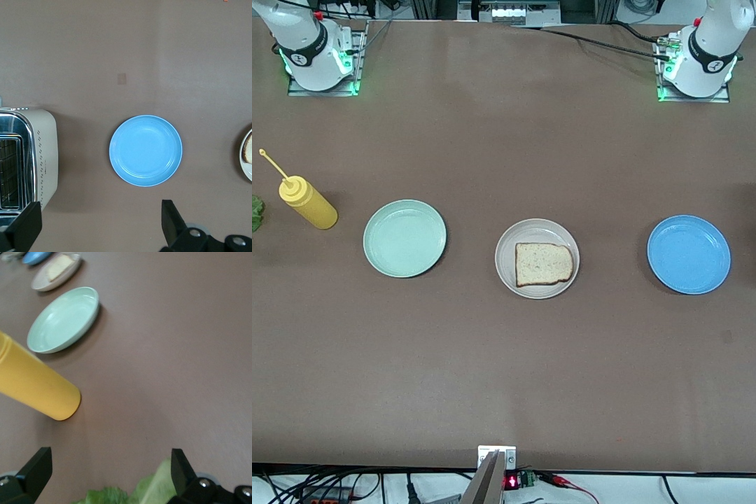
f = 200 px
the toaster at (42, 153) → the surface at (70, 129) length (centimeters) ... 14.5
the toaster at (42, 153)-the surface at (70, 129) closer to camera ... toaster at (42, 153)
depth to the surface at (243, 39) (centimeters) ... 56.5
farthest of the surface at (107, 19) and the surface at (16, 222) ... surface at (107, 19)
